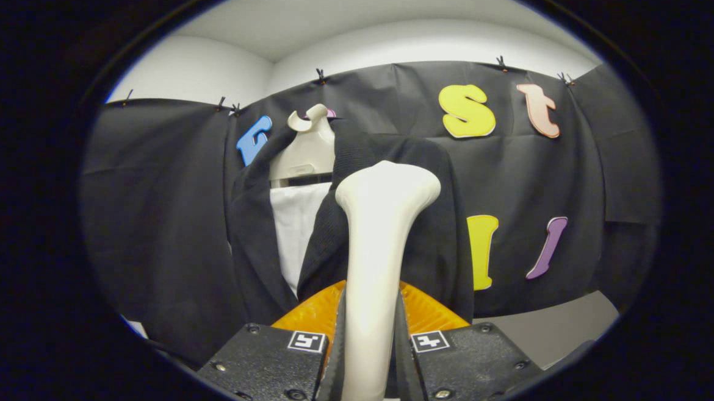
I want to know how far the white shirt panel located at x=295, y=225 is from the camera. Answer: It's 24.8 centimetres away.
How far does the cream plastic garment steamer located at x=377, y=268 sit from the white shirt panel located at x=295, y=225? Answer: Looks like 16.7 centimetres.
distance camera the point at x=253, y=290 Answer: 25.3 centimetres from the camera.
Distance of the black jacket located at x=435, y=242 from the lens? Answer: 20.2 centimetres from the camera.
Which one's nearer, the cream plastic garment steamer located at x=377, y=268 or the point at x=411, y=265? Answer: The cream plastic garment steamer located at x=377, y=268 sits closer.
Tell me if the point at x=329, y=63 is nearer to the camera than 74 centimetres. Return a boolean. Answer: False
